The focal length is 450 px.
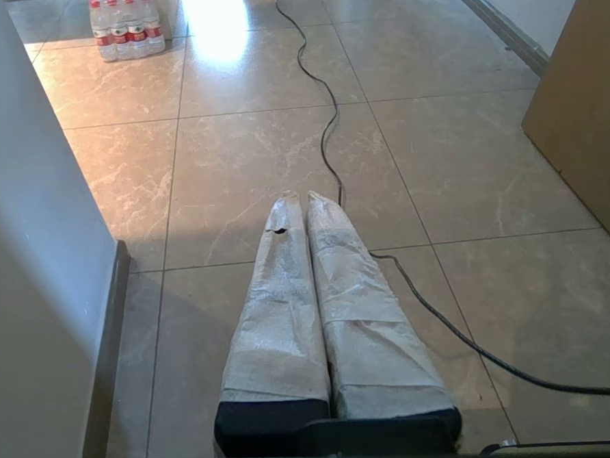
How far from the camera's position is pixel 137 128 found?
135.1 cm

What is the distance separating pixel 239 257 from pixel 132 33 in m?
1.12

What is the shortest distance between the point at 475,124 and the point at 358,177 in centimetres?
43.7

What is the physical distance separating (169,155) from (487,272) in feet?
2.87

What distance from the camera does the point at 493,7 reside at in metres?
1.80

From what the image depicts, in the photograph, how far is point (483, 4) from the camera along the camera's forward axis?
1.85m

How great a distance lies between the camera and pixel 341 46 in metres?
1.73

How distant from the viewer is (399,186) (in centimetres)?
117.4

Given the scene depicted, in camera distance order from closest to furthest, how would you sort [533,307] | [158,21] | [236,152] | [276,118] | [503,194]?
[533,307] < [503,194] < [236,152] < [276,118] < [158,21]

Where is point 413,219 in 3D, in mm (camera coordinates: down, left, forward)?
(-22, -254, 1092)

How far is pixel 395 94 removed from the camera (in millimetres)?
1484

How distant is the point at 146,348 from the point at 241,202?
436 millimetres

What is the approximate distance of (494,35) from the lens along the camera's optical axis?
5.870 feet

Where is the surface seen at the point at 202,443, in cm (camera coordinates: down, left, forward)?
(35.7, 17.2, 72.4)

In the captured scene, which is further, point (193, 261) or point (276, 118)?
point (276, 118)

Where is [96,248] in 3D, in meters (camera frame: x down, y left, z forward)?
(0.036, 0.393, 0.803)

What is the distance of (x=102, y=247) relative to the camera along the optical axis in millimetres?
838

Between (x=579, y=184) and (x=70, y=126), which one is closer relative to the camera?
(x=579, y=184)

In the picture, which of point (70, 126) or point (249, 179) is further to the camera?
point (70, 126)

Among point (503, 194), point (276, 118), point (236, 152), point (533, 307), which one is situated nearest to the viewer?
point (533, 307)

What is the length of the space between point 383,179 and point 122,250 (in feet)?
2.21

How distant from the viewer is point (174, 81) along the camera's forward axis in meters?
1.55

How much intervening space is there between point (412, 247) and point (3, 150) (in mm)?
810
